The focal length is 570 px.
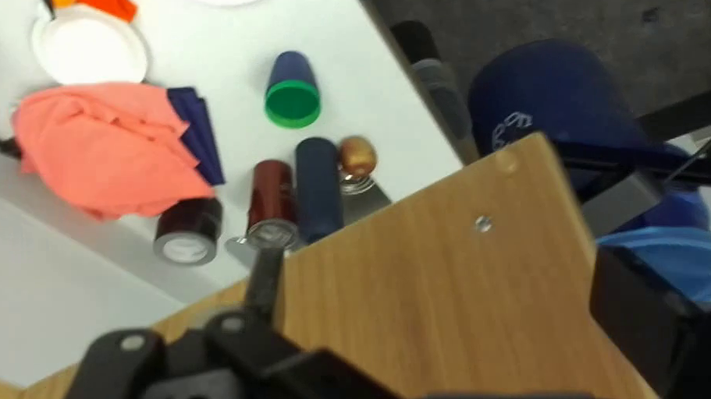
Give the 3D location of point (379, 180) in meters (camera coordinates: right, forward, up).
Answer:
(0.043, 1.038, 0.035)

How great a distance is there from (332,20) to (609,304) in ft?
2.243

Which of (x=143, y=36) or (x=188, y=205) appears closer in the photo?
(x=143, y=36)

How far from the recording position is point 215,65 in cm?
81.4

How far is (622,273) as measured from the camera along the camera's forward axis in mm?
147

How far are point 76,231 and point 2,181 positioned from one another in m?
0.152

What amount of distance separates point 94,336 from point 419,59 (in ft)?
3.727

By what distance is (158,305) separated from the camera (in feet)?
3.698

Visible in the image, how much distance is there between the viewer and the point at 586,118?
5.063 ft

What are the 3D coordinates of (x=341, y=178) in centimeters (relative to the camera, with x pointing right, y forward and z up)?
(-2.5, 99.0, 3.6)

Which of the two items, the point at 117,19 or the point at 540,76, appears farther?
the point at 540,76

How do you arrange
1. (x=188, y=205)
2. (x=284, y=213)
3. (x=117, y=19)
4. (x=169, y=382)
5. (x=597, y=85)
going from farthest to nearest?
(x=597, y=85), (x=188, y=205), (x=284, y=213), (x=117, y=19), (x=169, y=382)

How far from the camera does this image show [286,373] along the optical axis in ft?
0.303

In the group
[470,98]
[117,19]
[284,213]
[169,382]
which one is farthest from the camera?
[470,98]

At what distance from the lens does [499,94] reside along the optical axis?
1787mm

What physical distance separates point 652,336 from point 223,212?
3.271ft

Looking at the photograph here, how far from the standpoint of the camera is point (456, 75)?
1974 millimetres

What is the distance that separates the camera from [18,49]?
2.503 ft

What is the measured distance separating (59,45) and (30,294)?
39.7 cm

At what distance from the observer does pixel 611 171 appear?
472mm

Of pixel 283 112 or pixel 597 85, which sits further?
pixel 597 85

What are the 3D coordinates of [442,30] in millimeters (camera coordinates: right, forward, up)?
(276, 1835, 537)
